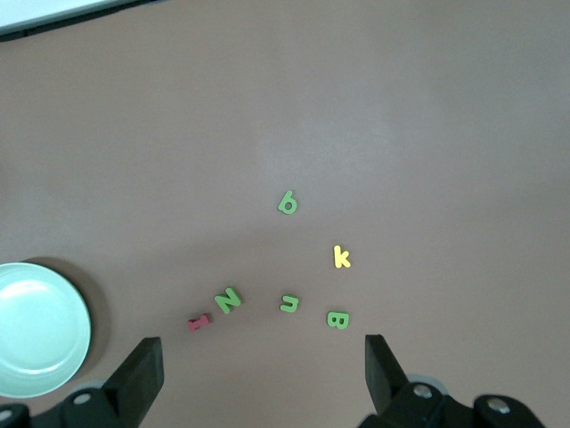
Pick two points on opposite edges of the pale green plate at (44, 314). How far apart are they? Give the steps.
Physical size: about 18.7 cm
Opposite edges: (45, 267), (45, 393)
Size in the image = 393 - 267 = 126 px
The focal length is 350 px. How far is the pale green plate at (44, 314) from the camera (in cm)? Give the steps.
Distance = focal length * physical size / size in the image = 350 * 18.7 / 126 = 51.9 cm
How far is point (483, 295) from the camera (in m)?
0.53
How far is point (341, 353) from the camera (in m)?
0.53
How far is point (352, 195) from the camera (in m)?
0.52
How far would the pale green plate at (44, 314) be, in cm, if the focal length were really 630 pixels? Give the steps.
Distance = focal length * physical size / size in the image = 630 * 18.7 / 126 = 93.5 cm
